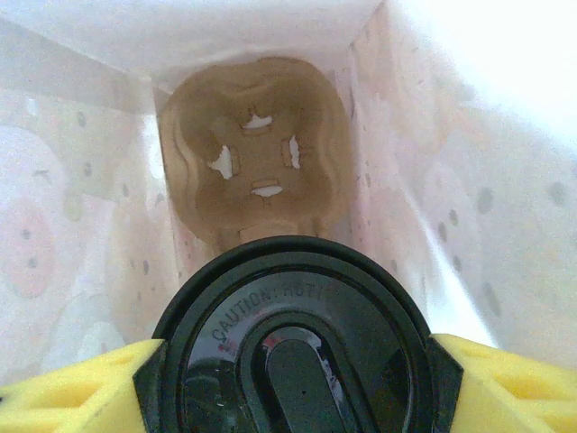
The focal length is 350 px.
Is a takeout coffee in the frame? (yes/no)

Yes

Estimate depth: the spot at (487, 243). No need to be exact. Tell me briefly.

9 cm from the camera.

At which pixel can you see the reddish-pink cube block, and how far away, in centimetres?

I don't see the reddish-pink cube block anywhere in the frame.

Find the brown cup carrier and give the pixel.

(257, 149)

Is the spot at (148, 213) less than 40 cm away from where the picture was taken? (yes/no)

Yes

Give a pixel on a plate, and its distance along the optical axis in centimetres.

I can't tell, because I don't see any plate.

